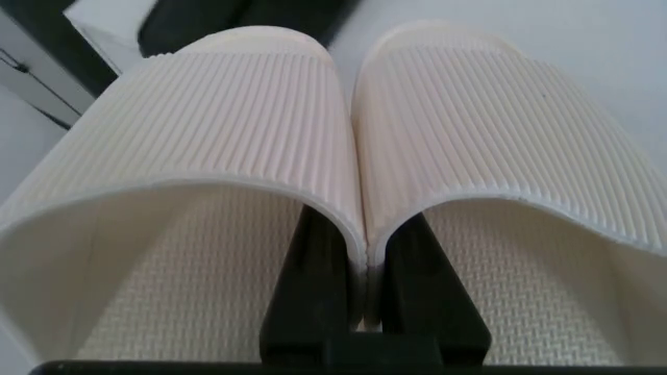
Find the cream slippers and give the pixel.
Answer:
(240, 115)

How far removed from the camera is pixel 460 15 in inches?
13.94

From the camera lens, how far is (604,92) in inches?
11.79

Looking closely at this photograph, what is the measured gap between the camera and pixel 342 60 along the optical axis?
34.5cm

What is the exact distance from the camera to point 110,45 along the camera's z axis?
1.237 ft
